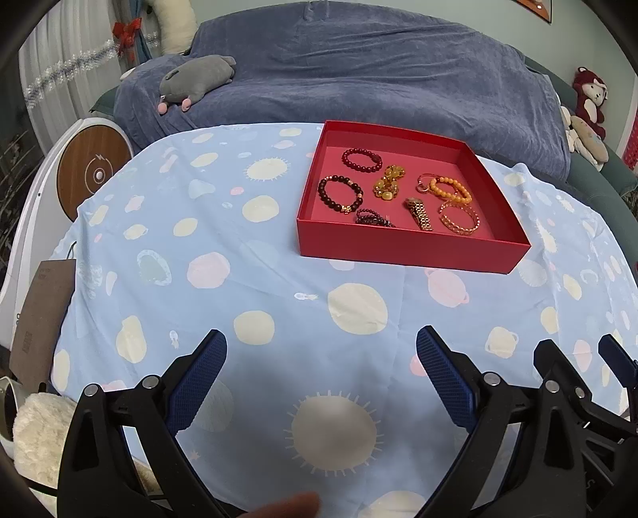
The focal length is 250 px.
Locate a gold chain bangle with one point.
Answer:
(459, 218)

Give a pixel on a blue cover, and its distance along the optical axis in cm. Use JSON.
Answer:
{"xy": [359, 80], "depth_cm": 89.9}

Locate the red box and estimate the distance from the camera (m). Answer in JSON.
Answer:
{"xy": [403, 249], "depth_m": 0.215}

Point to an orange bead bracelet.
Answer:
(451, 190)

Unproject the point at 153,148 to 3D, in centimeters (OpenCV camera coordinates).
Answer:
(-39.6, -26.3, 44.3)

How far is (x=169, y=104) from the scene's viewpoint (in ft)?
2.610

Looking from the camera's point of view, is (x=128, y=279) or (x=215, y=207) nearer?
(x=128, y=279)

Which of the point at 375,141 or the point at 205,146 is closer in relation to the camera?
the point at 375,141

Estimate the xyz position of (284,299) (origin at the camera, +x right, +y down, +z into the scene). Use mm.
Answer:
(-31, 35, 211)

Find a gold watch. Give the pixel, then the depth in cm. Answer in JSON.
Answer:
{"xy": [420, 214], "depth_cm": 26.7}

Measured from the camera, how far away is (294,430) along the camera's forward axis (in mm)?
142

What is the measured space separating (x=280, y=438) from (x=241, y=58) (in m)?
1.553

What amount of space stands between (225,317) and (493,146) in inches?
42.89

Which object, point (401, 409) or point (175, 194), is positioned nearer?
point (401, 409)

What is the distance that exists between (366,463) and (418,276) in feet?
0.567

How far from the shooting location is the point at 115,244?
25.3 centimetres

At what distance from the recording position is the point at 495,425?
0.136ft

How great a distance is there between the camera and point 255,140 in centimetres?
41.3

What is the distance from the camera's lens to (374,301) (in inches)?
8.26

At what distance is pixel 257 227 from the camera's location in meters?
0.267

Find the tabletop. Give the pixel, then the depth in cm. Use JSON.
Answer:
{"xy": [255, 279], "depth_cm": 22.3}

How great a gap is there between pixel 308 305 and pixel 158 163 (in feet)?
1.393

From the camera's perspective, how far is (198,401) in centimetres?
7.1
